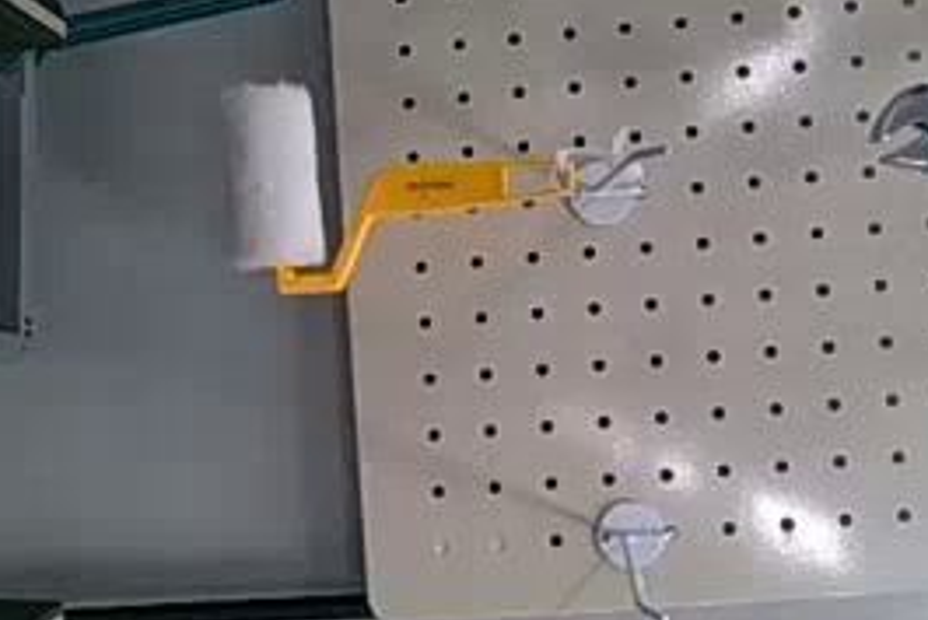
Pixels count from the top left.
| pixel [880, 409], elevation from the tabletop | 21 millimeters. |
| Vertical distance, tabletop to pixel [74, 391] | 0 millimeters. |
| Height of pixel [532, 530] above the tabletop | 24 millimeters. |
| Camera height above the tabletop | 417 millimeters. |
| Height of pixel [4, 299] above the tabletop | 142 millimeters. |
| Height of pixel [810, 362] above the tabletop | 22 millimeters. |
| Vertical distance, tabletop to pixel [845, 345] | 22 millimeters. |
